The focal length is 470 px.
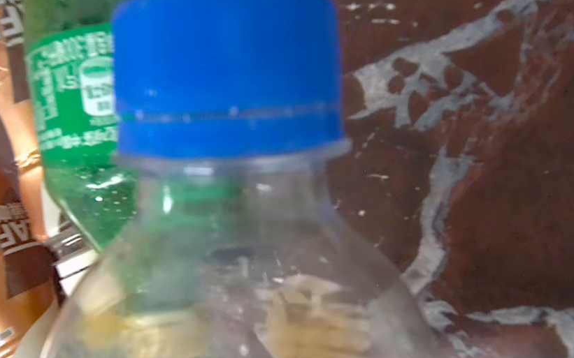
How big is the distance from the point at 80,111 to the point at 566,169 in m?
0.13

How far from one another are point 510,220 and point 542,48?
42 millimetres

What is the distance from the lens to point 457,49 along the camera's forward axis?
0.456 feet

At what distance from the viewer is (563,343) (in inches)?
5.15

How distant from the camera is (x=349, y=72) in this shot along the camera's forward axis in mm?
153

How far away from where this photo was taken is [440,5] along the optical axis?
5.52 inches

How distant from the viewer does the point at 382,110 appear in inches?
5.86

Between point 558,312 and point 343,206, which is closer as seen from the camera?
point 558,312

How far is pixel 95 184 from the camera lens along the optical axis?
0.419 feet

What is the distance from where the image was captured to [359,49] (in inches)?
5.94

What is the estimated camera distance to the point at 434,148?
5.62 inches

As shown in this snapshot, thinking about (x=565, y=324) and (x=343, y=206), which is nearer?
(x=565, y=324)

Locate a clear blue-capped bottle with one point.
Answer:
[228, 245]

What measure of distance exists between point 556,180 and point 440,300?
1.72 inches

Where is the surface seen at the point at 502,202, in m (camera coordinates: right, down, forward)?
(0.058, 0.007, 0.136)

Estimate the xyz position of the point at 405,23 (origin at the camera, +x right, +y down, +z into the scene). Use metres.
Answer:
(0.033, -0.041, 0.144)

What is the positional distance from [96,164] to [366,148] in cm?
8.1
